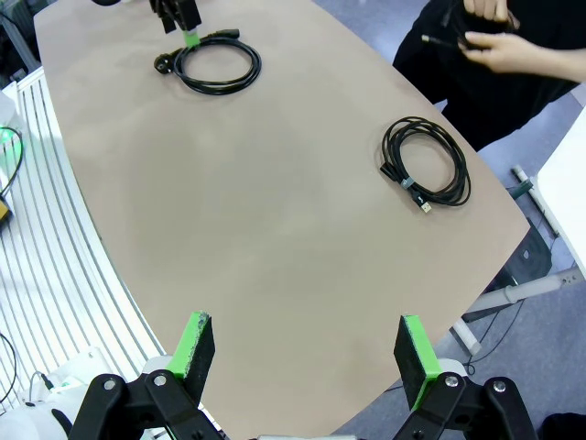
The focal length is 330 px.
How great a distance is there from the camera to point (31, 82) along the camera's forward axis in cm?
67.4

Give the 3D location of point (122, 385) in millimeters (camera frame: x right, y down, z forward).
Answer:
(-53, 49, 84)

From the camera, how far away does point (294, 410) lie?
0.376m

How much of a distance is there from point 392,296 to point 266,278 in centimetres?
17.4

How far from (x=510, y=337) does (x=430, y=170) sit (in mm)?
1335

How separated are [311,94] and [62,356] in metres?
0.664

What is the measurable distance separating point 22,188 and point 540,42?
1126 millimetres

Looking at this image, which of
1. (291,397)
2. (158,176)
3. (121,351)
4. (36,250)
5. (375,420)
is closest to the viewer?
(291,397)

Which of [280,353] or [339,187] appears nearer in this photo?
[280,353]

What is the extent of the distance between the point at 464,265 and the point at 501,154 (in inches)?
64.84

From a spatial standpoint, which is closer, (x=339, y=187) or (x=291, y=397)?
(x=291, y=397)

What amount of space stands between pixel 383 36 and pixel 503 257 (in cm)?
197.2

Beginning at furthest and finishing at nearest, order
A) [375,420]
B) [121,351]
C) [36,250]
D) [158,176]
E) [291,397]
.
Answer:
[375,420] > [36,250] > [121,351] > [158,176] > [291,397]

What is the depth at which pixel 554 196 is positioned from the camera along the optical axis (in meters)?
0.539

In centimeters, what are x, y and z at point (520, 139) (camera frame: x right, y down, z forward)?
(149.6, -57.8, 175.0)

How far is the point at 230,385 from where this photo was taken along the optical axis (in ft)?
1.241

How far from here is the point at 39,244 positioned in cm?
53.9

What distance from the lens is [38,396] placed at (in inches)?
16.53

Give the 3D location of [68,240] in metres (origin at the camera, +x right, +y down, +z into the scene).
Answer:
(-0.450, 0.026, 0.549)

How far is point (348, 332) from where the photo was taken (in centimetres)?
41.5

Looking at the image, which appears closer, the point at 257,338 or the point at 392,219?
the point at 257,338

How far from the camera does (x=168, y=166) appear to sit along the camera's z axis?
0.464m

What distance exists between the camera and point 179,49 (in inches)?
20.78
